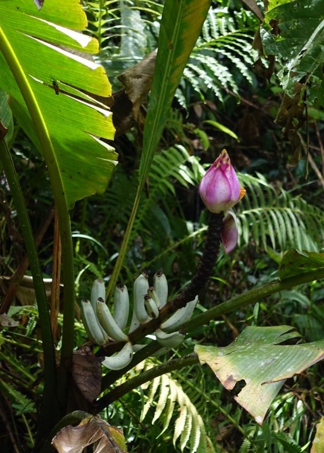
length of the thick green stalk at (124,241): 0.2 m.
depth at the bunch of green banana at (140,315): 1.3 m.
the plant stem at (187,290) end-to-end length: 0.3 m.
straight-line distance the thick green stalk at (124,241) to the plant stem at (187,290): 0.2 m.
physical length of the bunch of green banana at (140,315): 0.2 m.
